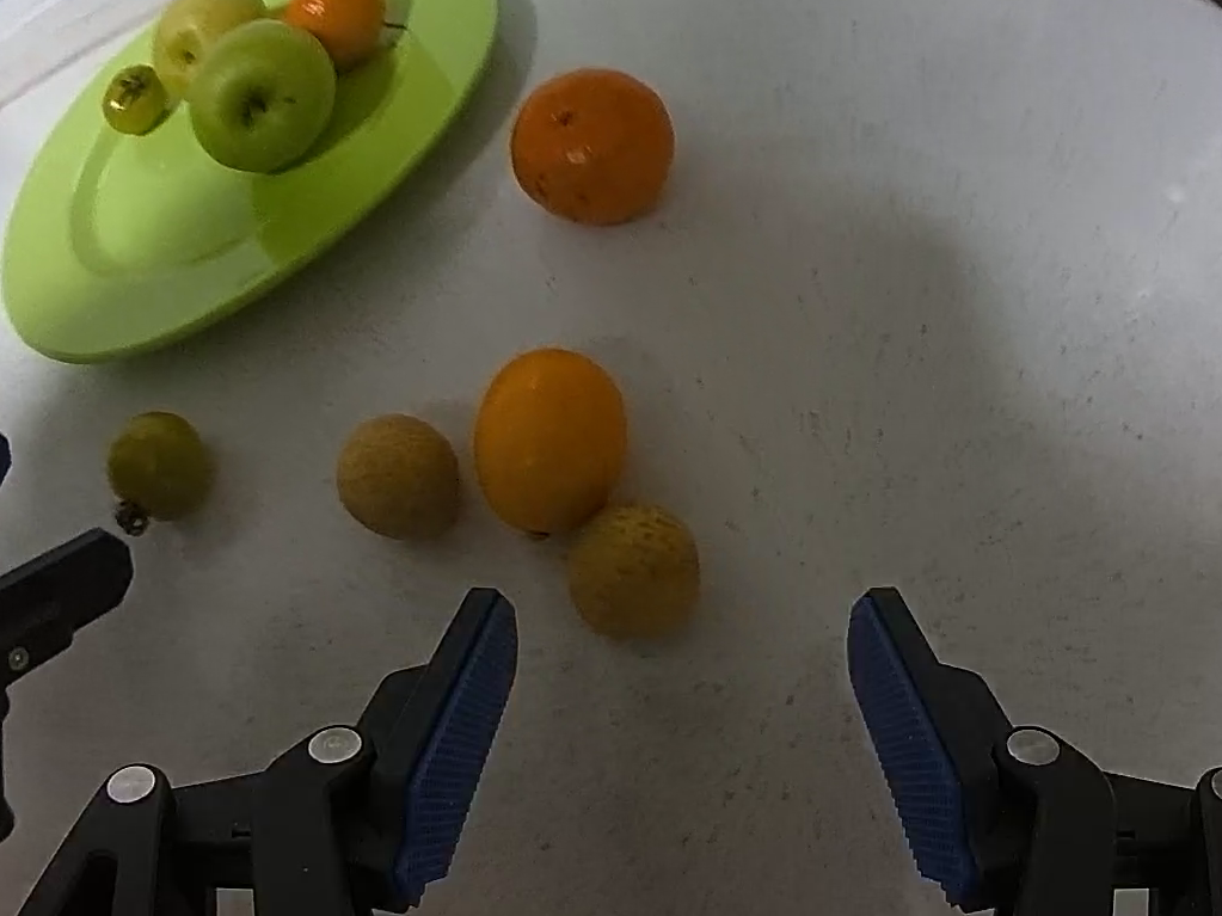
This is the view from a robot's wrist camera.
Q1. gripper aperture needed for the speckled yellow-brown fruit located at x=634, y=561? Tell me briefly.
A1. 0.025 m or so.

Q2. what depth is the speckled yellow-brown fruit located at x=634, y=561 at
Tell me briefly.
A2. About 0.133 m.

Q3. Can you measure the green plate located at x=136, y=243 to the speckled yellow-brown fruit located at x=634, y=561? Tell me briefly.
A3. roughly 0.214 m

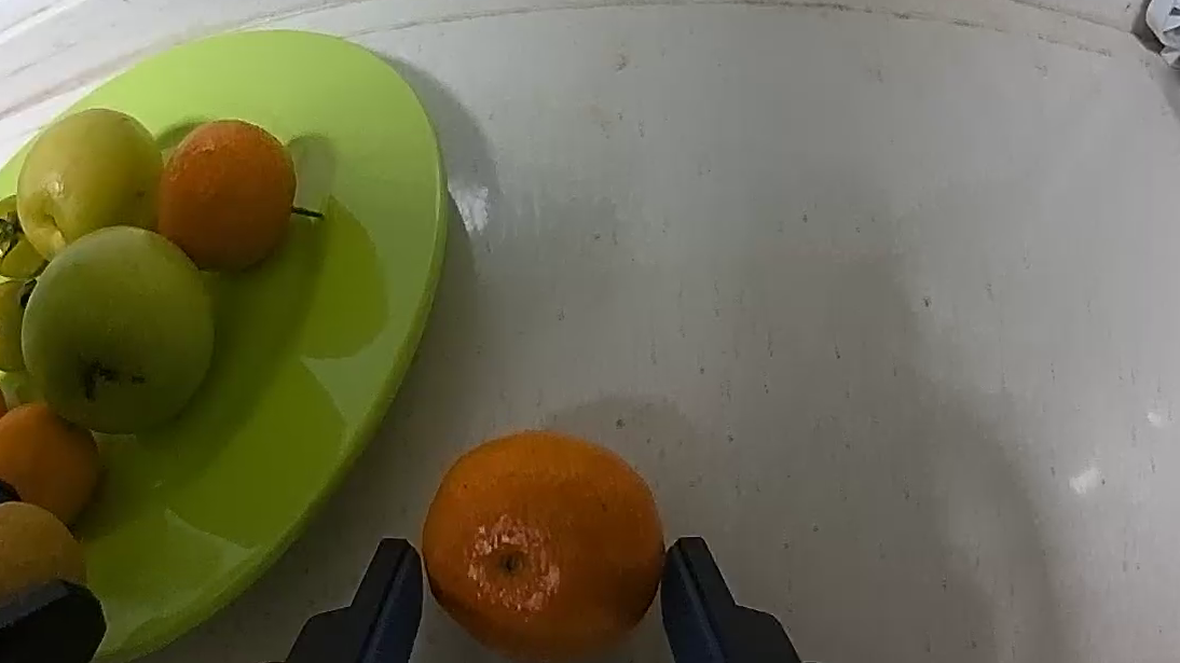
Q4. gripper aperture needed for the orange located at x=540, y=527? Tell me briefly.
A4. 0.041 m or so.

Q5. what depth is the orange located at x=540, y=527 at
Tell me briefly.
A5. About 0.103 m.

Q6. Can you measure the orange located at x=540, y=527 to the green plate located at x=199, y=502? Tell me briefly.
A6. roughly 0.083 m

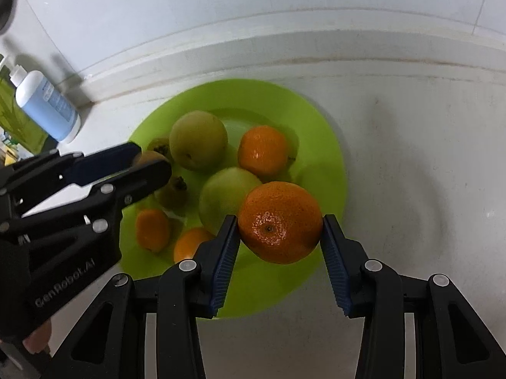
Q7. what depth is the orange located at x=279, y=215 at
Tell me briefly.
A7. About 0.101 m.

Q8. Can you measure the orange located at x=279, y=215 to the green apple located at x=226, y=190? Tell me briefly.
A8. roughly 0.053 m

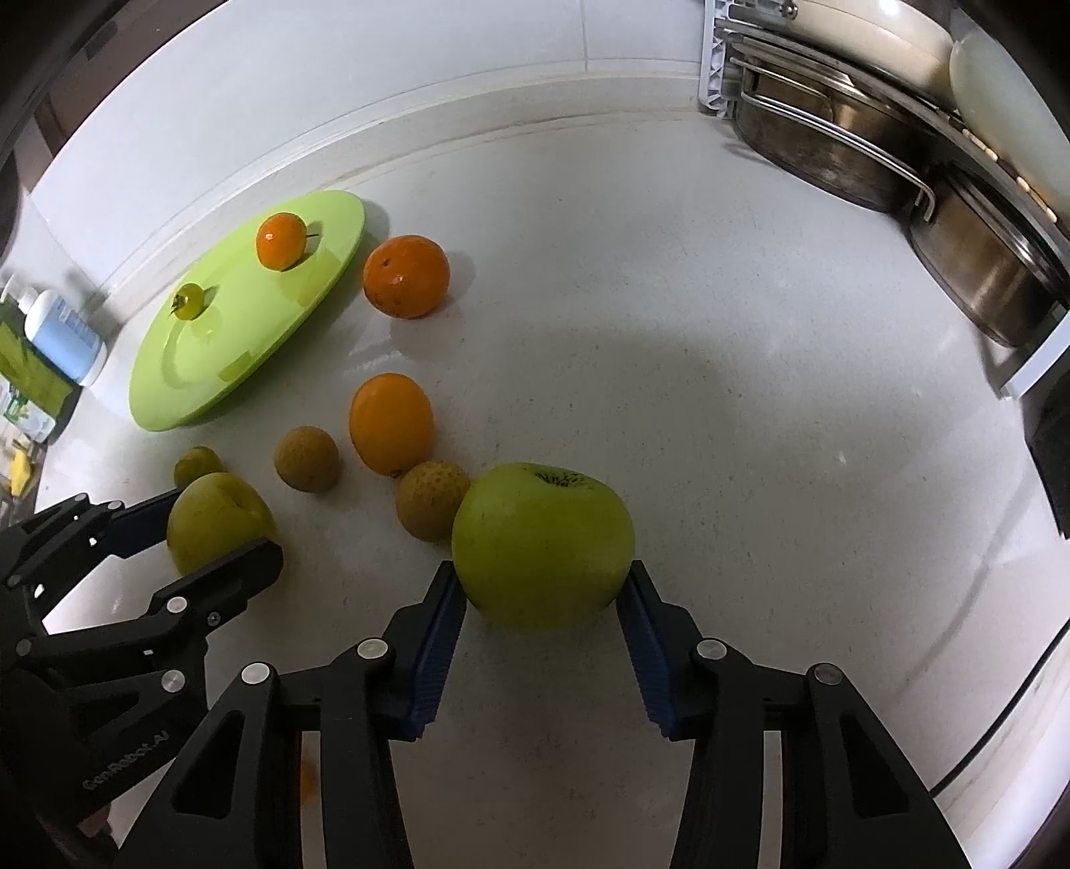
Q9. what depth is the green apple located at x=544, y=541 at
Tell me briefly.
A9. About 0.092 m.

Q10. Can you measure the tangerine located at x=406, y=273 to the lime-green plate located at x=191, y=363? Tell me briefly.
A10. roughly 0.184 m

